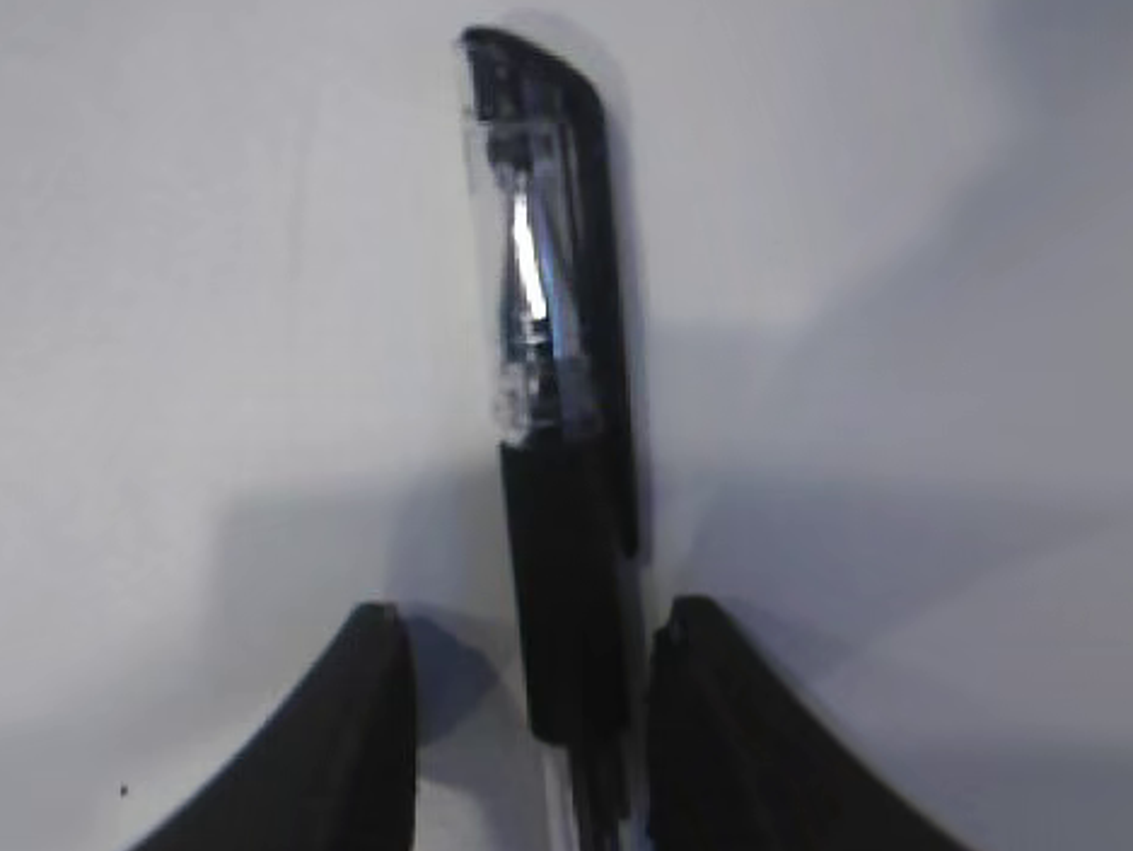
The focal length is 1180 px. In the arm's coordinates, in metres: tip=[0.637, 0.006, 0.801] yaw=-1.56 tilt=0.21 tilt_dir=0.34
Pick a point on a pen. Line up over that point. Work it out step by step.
Pen: pixel (530, 117)
Going straight down, the gripper lands at: (527, 635)
Gap right in the image: about 0.001 m
Gap up in the image: about 0.052 m
Image right, in the arm's axes = (cos(yaw), sin(yaw)) = (cos(-1.56), sin(-1.56)) = (0.011, -1.000)
Image up, in the arm's axes = (-sin(yaw), cos(yaw)) = (1.000, 0.011)
Move = gap right * image right + gap up * image up = 0.001 * (0.011, -1.000) + 0.052 * (1.000, 0.011) = (0.052, 0.000) m
Goal = tip + move = (0.637, 0.006) + (0.052, 0.000) = (0.689, 0.006) m
Distance to move = sqrt(0.052^2 + 0.000^2) = 0.052 m
Lined up before the move (within 0.02 m)? 0.052 >= 0.02, so no
